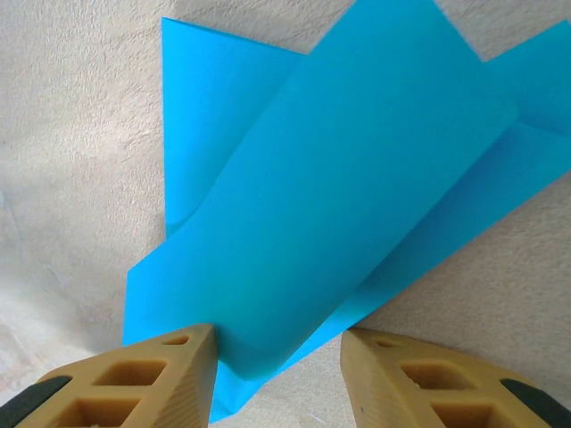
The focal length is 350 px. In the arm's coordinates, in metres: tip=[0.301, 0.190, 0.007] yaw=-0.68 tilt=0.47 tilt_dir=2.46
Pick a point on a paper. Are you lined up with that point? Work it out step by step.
Paper: at (504, 178)
Where the gripper would land: (285, 338)
Error right in the picture: about 0.038 m
Error up in the picture: about 0.051 m
Picture right, in the arm's axes = (cos(yaw), sin(yaw)) = (cos(-0.68), sin(-0.68)) = (0.778, -0.629)
Picture up, in the arm's axes = (-sin(yaw), cos(yaw)) = (0.629, 0.778)
Move = error right * picture right + error up * picture up = 0.038 * (0.778, -0.629) + 0.051 * (0.629, 0.778) = (0.062, 0.016) m
Goal = tip + move = (0.301, 0.190) + (0.062, 0.016) = (0.363, 0.206) m
Distance to move = sqrt(0.062^2 + 0.016^2) = 0.064 m
Lined up (within 0.02 m)? 0.064 >= 0.02, so no
